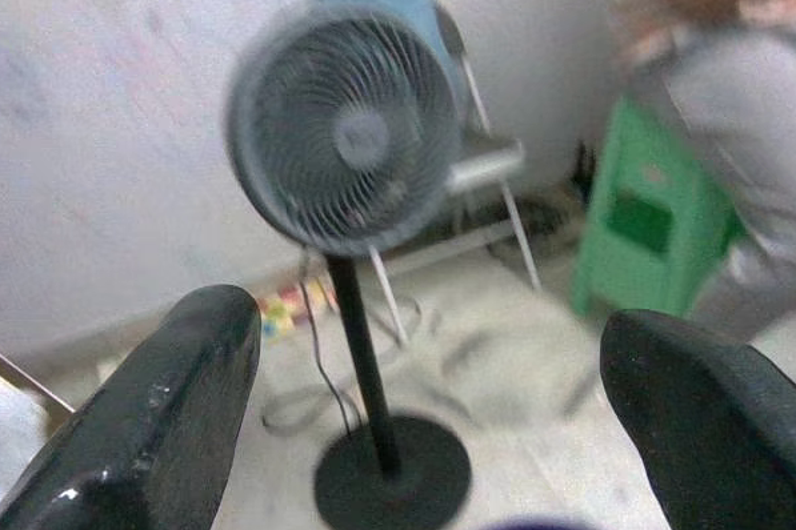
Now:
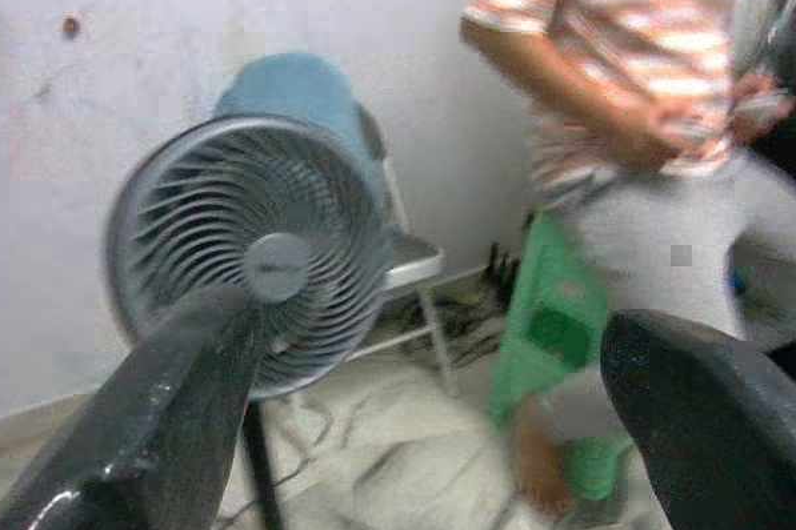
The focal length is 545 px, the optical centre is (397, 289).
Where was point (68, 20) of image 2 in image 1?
out of view
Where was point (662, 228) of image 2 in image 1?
[745, 98]
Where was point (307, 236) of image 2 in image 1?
[388, 113]
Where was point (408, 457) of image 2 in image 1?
[492, 342]
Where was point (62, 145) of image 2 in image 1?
[172, 70]
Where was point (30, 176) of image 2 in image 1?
[149, 100]
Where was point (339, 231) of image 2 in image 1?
[415, 108]
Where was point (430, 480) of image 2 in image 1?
[513, 361]
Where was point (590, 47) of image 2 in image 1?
out of view
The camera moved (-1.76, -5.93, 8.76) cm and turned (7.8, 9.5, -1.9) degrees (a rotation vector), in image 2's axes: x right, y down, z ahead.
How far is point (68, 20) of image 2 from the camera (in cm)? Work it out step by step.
Same point in image 1: out of view, so can't triangulate
Depth by eye ≈ 100.2 cm
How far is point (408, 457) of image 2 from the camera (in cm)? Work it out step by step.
Same point in image 1: (492, 342)
Lens distortion: small
With the camera's turn undone = (492, 342) rotated by (-7.8, -9.5, 1.9) degrees = (399, 419)
Disparity in y = 419 − 457 = -38 px
Pixels from centre = 419 − 289 = 130 px
Depth = (focal length × move down − pixels from centre × move ahead) ÷ disparity = (545 × (-5.93) − 130 × 8.76) ÷ (-38) = (-3231.85 − 1138.8) ÷ (-38) = -4370.65 ÷ (-38) = 115.0 cm
